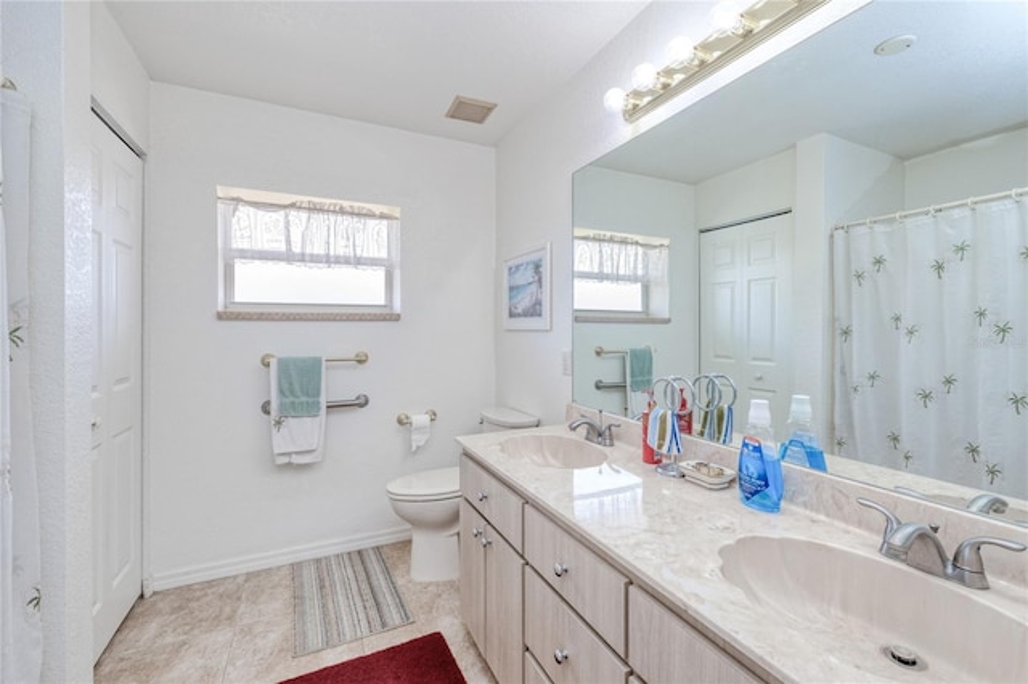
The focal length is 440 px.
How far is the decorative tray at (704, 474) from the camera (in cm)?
120.0
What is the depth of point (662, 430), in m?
1.34
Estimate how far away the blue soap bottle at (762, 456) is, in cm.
103.0
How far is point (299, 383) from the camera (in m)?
2.19
